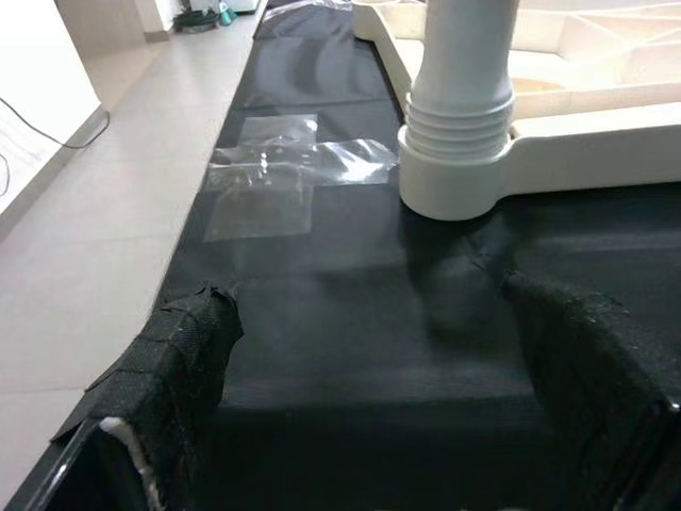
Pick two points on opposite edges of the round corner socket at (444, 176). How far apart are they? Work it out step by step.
Actual size: about 5.1 cm
Edges: (400, 170), (503, 184)
Apparent size = sqrt((503 - 400)^2 + (184 - 170)^2) = 104 px
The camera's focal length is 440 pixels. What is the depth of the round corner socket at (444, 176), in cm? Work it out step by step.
Distance from the camera = focal length * actual size / apparent size = 440 * 5.1 / 104 = 21.6 cm
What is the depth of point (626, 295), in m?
0.177
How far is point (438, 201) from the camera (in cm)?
21.4
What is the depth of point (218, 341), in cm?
9.0
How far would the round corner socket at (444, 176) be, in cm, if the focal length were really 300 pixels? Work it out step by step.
Distance from the camera = focal length * actual size / apparent size = 300 * 5.1 / 104 = 14.7 cm
